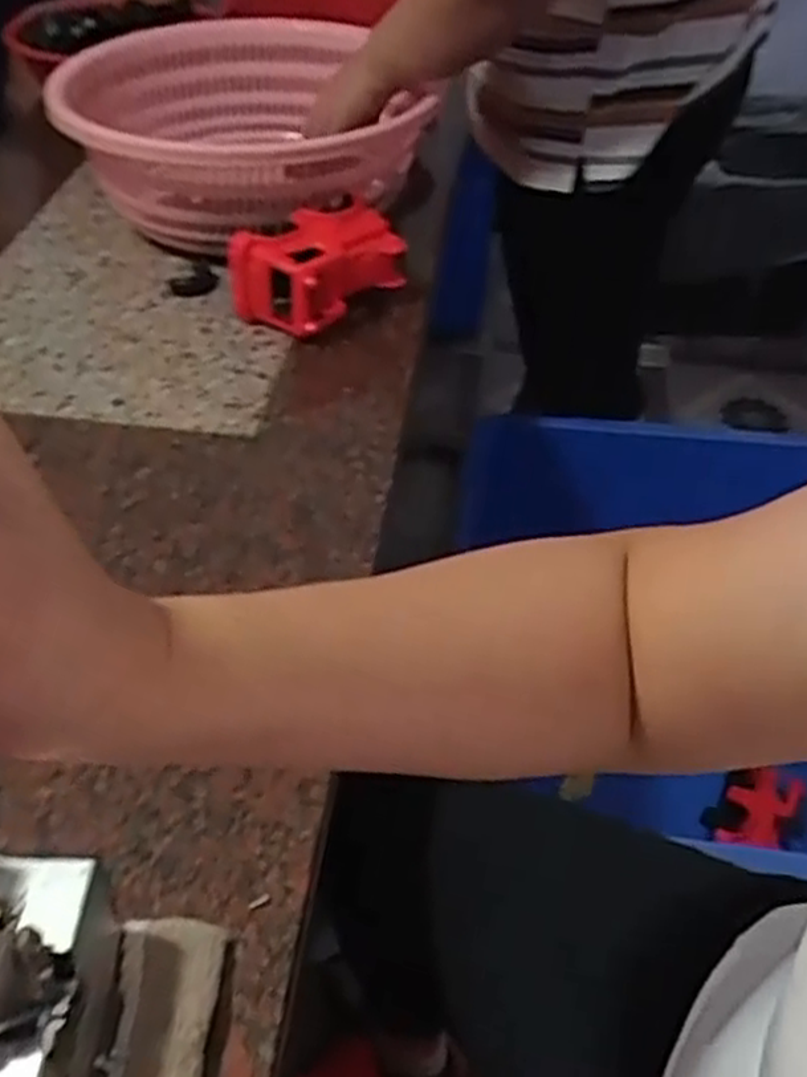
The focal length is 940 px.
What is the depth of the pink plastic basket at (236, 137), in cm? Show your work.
Edges: (104, 194), (442, 92)
True size ≈ 36.3 cm
Size in pixels = √((442 - 104)² + (194 - 92)²) = 353 px
Distance = focal length · true size / size in pixels = 940 · 36.3 / 353 = 96.7 cm
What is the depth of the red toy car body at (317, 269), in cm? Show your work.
Edges: (228, 269), (404, 269)
True size ≈ 16.1 cm
Size in pixels = 404 - 228 = 176 px
Distance = focal length · true size / size in pixels = 940 · 16.1 / 176 = 86.0 cm
